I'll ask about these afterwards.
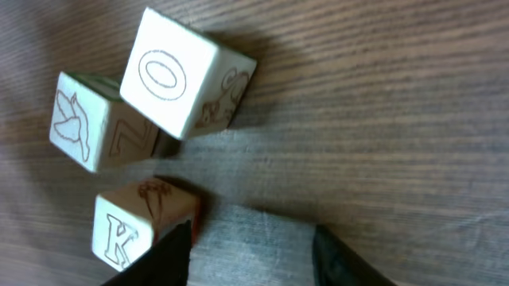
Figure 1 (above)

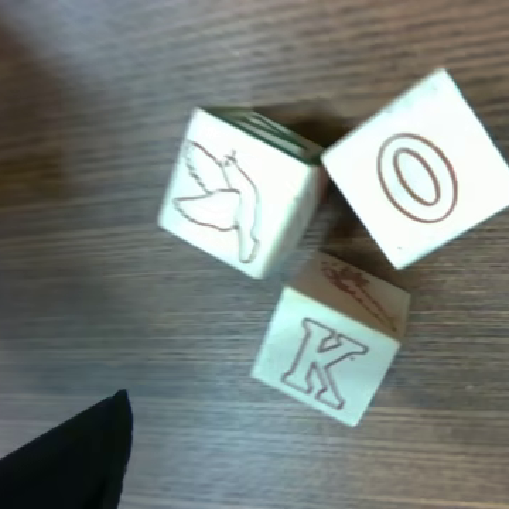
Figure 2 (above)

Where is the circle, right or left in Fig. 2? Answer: Right
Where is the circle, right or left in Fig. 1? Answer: Left
